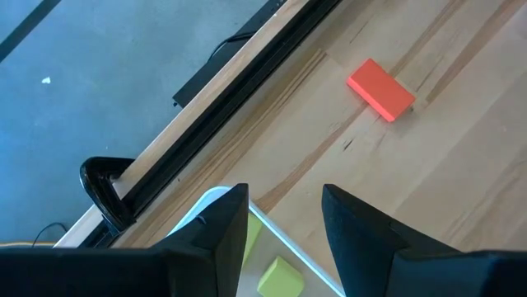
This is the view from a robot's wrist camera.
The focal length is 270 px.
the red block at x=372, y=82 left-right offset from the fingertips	Right 9.4cm
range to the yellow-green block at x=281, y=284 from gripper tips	15.6cm
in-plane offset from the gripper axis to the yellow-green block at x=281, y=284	Right 0.3cm; down 13.3cm
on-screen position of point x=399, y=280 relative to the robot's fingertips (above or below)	Below
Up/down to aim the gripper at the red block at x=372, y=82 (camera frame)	Up
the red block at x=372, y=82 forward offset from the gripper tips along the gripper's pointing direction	17.1cm
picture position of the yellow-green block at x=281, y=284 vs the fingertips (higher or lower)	Lower
